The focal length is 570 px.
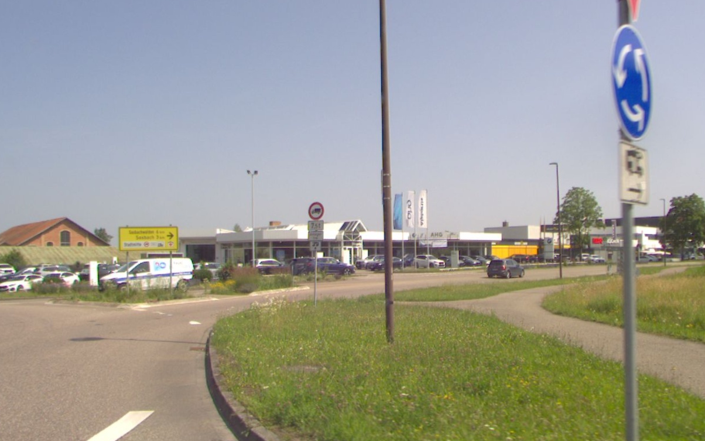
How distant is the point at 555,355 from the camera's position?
875 cm

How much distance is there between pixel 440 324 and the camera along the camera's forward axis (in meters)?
12.9

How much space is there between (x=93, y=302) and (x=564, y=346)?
1956cm

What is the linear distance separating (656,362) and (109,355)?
858 centimetres

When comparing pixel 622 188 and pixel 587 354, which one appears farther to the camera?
pixel 587 354

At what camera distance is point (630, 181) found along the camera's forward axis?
2989mm

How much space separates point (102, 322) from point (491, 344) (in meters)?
10.4

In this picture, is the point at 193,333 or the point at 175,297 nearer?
the point at 193,333

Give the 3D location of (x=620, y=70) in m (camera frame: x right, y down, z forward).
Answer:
(1.38, -0.74, 2.95)

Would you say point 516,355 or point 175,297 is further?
point 175,297

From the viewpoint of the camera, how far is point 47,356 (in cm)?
909

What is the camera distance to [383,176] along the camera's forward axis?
33.3ft

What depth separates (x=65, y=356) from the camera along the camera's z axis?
29.9 ft

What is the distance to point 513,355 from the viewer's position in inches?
343

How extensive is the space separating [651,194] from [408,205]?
56.2m

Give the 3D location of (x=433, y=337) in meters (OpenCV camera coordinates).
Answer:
(1.42, 1.98, 10.00)

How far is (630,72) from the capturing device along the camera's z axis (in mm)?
3028

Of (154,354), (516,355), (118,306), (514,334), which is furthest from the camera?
(118,306)

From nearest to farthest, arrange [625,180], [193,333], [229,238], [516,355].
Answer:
[625,180] → [516,355] → [193,333] → [229,238]

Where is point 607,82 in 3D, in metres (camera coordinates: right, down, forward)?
(1.31, -0.68, 2.95)

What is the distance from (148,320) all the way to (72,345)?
534 centimetres

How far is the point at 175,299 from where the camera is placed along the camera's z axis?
2306 cm

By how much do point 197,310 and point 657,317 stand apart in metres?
13.6
